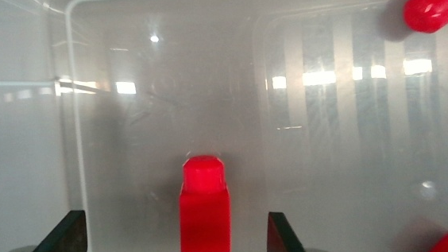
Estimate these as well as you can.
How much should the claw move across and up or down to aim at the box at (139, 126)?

The sideways and vertical offset from the gripper's axis to the box at (139, 126) is 0.031 m left and 0.048 m up.

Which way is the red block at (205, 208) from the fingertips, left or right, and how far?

The horizontal offset in the image from the tool tip to the red block at (205, 208) is 0.016 m right.

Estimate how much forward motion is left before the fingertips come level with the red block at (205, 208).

Ignoring sideways offset, the red block at (205, 208) is ahead of the fingertips along the approach axis by 0.019 m.

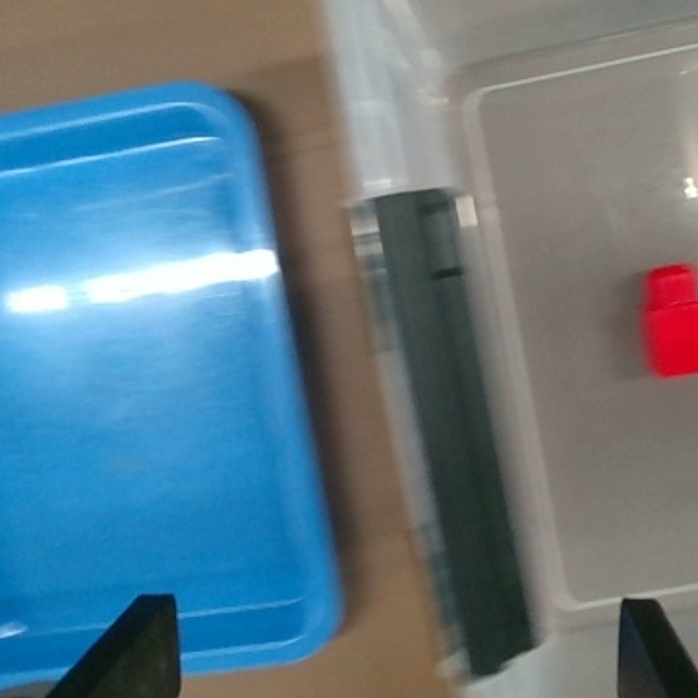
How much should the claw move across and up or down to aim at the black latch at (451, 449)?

The sideways and vertical offset from the gripper's axis to the black latch at (451, 449) is 0.012 m right and 0.021 m up.

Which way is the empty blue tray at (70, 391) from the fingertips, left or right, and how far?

The horizontal offset in the image from the tool tip to the empty blue tray at (70, 391) is 0.217 m left.

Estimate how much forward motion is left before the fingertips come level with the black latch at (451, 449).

Ignoring sideways offset, the black latch at (451, 449) is ahead of the fingertips along the approach axis by 0.102 m.

